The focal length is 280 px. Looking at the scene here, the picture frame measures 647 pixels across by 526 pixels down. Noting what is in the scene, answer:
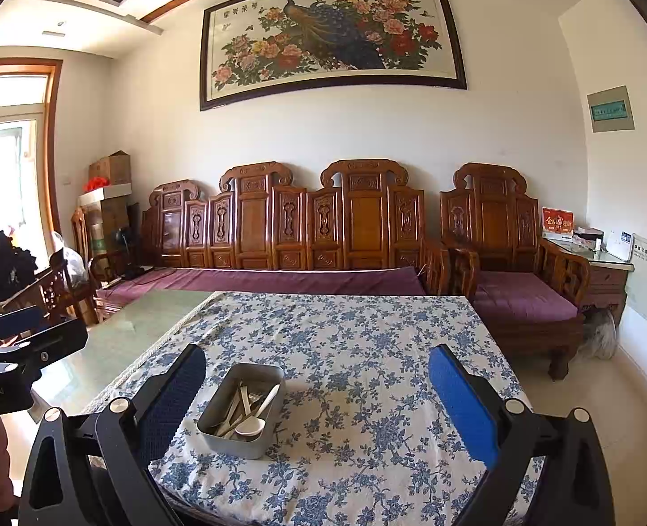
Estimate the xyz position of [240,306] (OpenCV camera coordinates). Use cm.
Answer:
(-29.3, 15.4, 93.5)

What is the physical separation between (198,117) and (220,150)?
345mm

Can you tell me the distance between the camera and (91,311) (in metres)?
1.54

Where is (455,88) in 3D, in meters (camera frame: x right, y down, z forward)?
(0.832, -1.094, 1.330)

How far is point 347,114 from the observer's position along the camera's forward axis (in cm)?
151.8

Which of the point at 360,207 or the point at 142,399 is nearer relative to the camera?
the point at 142,399

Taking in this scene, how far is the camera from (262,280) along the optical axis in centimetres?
149.6

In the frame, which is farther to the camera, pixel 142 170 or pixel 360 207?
pixel 142 170

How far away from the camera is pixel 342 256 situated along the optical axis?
1.63m

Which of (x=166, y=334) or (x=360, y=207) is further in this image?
(x=360, y=207)

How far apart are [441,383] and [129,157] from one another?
265.9cm

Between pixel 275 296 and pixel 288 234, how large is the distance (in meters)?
0.72

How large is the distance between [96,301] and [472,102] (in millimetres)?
2855

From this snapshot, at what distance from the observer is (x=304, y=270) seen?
1672mm

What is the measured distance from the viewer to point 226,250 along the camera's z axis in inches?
69.82

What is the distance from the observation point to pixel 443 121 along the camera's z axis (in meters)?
1.41

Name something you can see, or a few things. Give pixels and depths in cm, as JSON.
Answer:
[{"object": "tin", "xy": [238, 444], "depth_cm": 35.2}]

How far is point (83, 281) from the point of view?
1.43 metres
